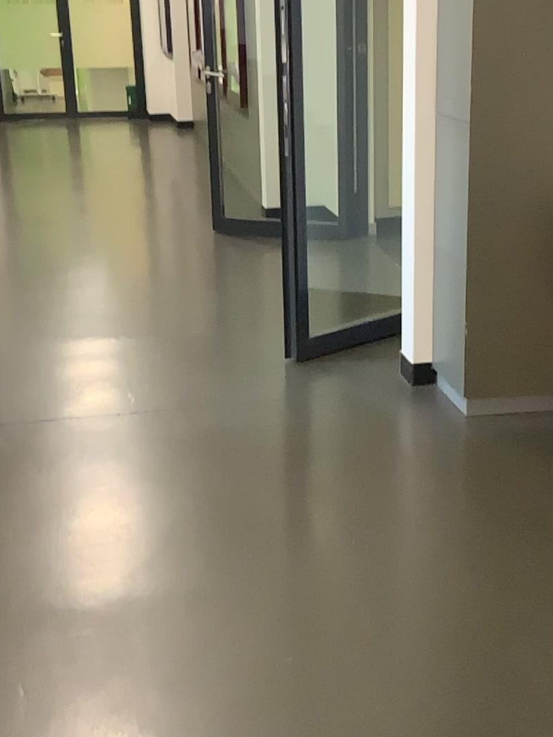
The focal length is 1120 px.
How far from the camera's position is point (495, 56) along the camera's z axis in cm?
372

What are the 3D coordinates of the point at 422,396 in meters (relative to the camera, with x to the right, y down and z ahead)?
(0.57, 0.11, 4.34)

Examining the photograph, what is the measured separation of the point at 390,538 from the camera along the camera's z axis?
322cm

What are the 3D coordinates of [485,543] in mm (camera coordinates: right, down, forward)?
(597, 500, 3174)

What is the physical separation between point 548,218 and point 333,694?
2047 millimetres

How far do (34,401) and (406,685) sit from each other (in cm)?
226

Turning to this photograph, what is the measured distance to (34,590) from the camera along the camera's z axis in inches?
118

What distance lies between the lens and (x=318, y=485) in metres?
3.58

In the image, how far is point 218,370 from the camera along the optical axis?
4659 mm

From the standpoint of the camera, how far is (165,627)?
281 cm

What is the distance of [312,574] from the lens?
3.04 m

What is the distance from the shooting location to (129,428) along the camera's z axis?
406 centimetres

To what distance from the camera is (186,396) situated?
4360 mm

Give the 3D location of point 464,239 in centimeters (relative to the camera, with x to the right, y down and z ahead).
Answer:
(68, -46, 397)
